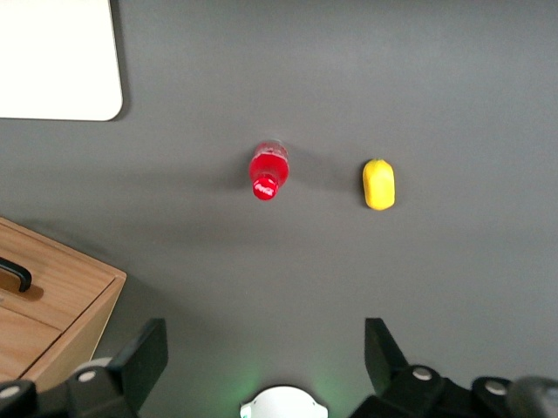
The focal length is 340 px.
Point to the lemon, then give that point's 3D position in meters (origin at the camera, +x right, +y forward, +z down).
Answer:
(378, 184), at (0.144, 0.506, -0.038)

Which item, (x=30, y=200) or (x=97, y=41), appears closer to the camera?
(x=97, y=41)

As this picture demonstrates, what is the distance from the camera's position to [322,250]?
1.958ft

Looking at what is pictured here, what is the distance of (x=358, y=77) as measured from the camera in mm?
494

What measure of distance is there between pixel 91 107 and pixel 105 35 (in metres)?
0.106

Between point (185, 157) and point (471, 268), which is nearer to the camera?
point (185, 157)

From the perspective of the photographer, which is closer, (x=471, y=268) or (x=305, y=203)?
(x=305, y=203)

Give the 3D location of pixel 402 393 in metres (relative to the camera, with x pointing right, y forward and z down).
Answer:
(0.031, 0.087, 0.048)

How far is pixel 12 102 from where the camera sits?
1.660ft

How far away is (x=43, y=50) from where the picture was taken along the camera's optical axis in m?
0.480

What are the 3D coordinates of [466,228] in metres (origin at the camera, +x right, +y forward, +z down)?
(0.320, 0.582, 0.034)

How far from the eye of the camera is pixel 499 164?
0.541m

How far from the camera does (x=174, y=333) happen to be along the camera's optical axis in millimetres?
663

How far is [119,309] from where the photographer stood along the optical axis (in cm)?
64.4

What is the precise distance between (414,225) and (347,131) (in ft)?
0.670

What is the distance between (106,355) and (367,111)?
68.9cm

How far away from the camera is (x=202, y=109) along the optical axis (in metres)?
0.511

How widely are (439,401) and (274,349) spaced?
637 mm
